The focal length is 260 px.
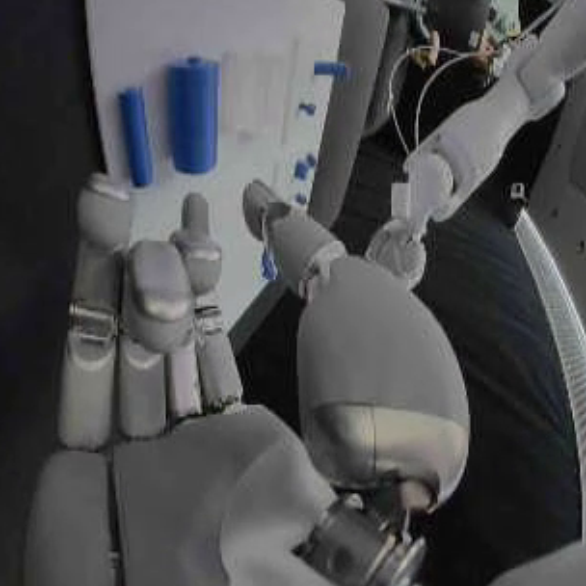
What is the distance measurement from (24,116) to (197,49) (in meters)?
0.118

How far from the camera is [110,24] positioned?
0.081 meters

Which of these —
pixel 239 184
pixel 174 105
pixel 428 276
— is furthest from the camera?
pixel 428 276

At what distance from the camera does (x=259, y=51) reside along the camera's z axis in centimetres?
19.1

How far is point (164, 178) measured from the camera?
167 millimetres

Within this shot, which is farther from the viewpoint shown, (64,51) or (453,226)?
(453,226)

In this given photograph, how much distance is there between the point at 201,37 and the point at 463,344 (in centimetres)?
142.1

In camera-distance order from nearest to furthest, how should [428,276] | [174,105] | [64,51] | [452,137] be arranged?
[64,51] → [174,105] → [452,137] → [428,276]

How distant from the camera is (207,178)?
21.0 centimetres

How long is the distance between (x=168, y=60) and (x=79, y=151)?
73mm

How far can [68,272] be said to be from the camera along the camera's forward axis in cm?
12.8

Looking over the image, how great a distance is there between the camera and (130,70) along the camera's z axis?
104mm

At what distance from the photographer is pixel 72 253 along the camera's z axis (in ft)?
0.404

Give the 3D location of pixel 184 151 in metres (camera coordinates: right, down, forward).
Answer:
(-0.071, -0.075, 0.150)

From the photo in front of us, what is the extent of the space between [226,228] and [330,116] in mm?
295

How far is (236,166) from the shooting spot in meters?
0.242

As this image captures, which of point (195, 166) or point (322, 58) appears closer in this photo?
point (195, 166)

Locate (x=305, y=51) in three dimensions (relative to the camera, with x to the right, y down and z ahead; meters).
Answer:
(0.024, -0.227, 0.254)

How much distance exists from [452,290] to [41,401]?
1.674 meters

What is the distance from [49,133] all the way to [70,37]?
4.3 centimetres

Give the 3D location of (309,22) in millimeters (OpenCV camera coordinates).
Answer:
(30, -249, 237)

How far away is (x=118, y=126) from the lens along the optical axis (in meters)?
0.116

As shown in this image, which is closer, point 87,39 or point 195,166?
point 87,39
